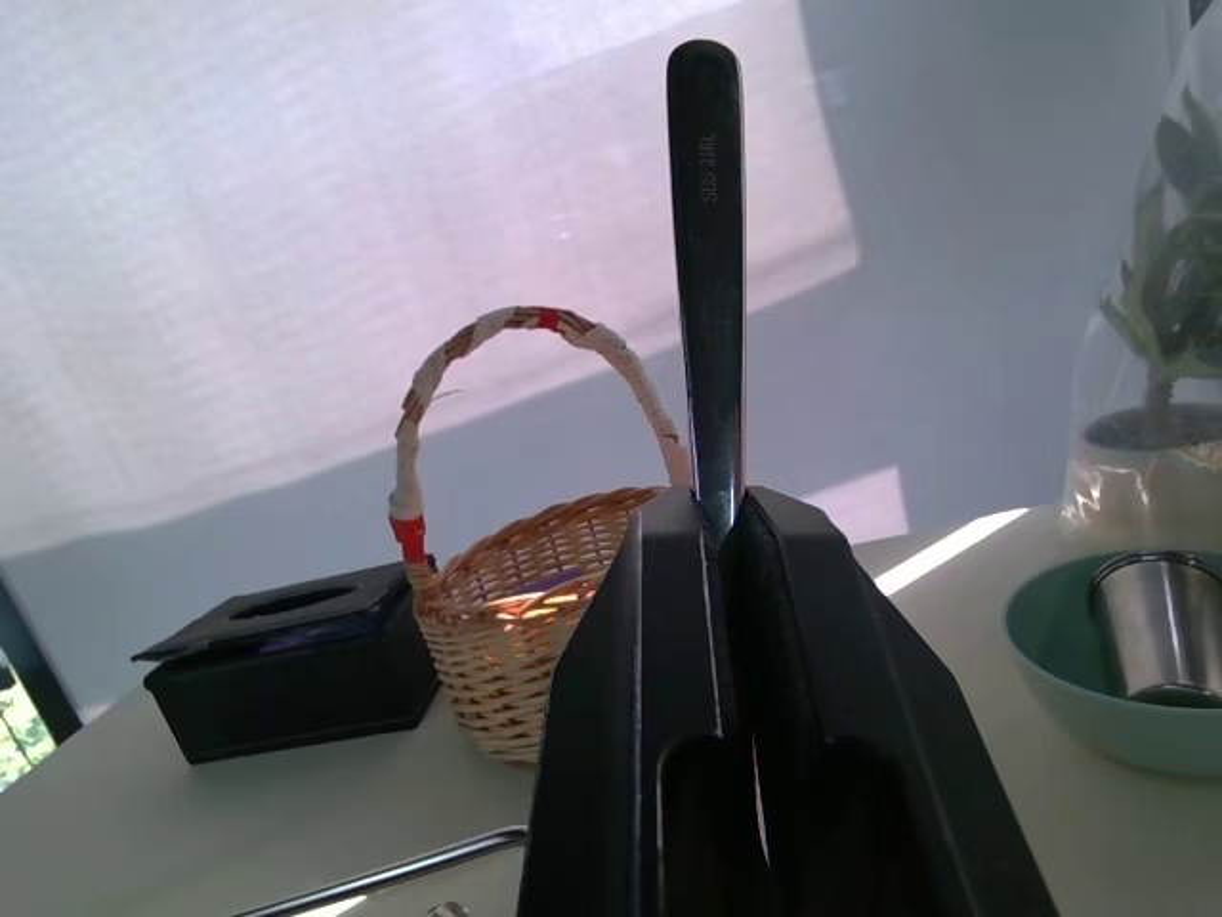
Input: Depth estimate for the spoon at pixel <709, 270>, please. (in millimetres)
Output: 88 millimetres
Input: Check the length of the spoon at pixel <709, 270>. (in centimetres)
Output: 5.7 centimetres
